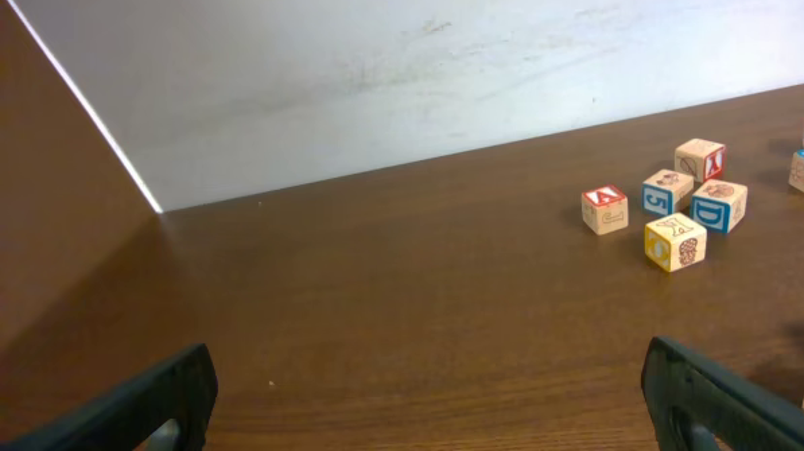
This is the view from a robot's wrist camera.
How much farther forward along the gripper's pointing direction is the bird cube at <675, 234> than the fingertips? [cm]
I'd say 21.3 cm.

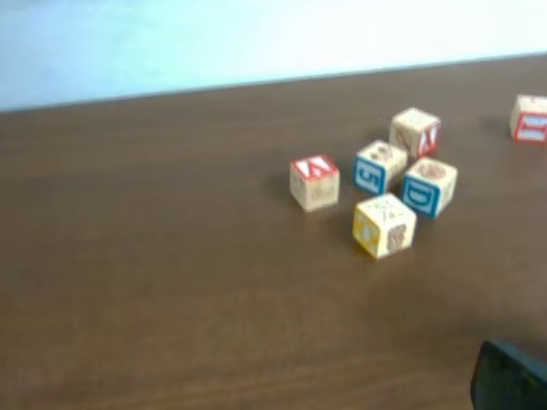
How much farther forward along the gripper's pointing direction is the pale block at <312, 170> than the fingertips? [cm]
I'd say 30.1 cm.

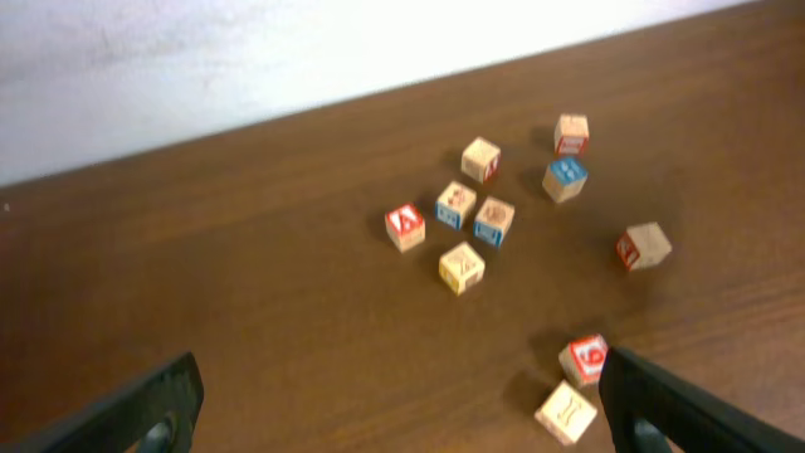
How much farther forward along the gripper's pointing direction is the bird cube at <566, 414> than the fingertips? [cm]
I'd say 13.8 cm.

